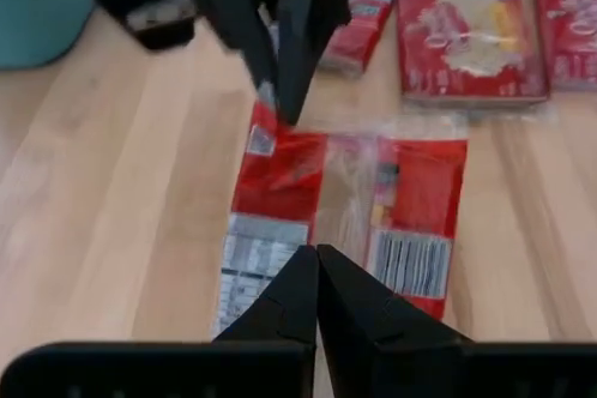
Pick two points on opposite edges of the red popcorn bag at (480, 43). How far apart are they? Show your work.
Physical span: about 10.9 cm
Opposite edges: (399, 49), (536, 40)
Apparent span = sqrt((536 - 399)^2 + (49 - 40)^2) = 137 px
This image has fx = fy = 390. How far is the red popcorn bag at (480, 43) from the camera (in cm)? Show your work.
Depth = focal length * physical span / apparent span = 390 * 10.9 / 137 = 31.0 cm
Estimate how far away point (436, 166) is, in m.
0.187
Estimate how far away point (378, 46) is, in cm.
34.7
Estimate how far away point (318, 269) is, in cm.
8.9
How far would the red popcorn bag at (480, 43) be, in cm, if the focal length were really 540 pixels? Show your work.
Depth = focal length * physical span / apparent span = 540 * 10.9 / 137 = 43.0 cm
